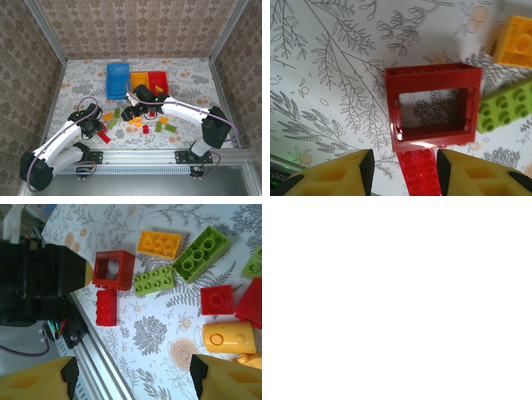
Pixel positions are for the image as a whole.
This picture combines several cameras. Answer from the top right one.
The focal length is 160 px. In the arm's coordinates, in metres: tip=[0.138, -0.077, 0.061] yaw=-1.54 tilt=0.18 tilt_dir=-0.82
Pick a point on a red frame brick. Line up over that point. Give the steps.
Red frame brick: pixel (433, 76)
Where the gripper would land: (401, 136)
Error right in the picture ≈ 0.021 m
Error up in the picture ≈ 0.042 m
Picture right, in the arm's axes = (cos(yaw), sin(yaw)) = (cos(-1.54), sin(-1.54)) = (0.031, -1.000)
Picture up, in the arm's axes = (-sin(yaw), cos(yaw)) = (1.000, 0.031)
Move = error right × picture right + error up × picture up = 0.021 × (0.031, -1.000) + 0.042 × (1.000, 0.031) = (0.043, -0.020) m
Target = tip + move = (0.138, -0.077) + (0.043, -0.020) = (0.181, -0.097) m
Length of the move = √(0.043² + (-0.020)²) = 0.047 m
Lined up before moving (within 0.02 m)? 0.047 ≥ 0.02, so no
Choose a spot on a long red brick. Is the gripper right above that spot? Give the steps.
Long red brick: pixel (418, 173)
Where the gripper would land: (401, 136)
Error right in the picture ≈ 0.017 m
Error up in the picture ≈ -0.048 m
Picture right, in the arm's axes = (cos(yaw), sin(yaw)) = (cos(-1.54), sin(-1.54)) = (0.031, -1.000)
Picture up, in the arm's axes = (-sin(yaw), cos(yaw)) = (1.000, 0.031)
Move = error right × picture right + error up × picture up = 0.017 × (0.031, -1.000) + (-0.048) × (1.000, 0.031) = (-0.047, -0.018) m
Target = tip + move = (0.138, -0.077) + (-0.047, -0.018) = (0.091, -0.095) m
Length of the move = √((-0.047)² + (-0.018)²) = 0.050 m
Lined up (within 0.02 m)? 0.050 ≥ 0.02, so no
